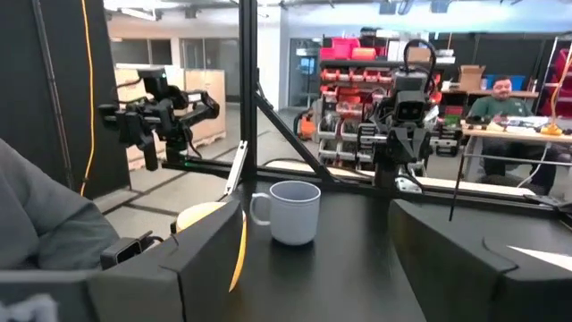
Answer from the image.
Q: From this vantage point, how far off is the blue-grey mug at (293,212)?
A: 0.46 metres
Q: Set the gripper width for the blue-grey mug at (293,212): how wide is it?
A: 0.12 metres
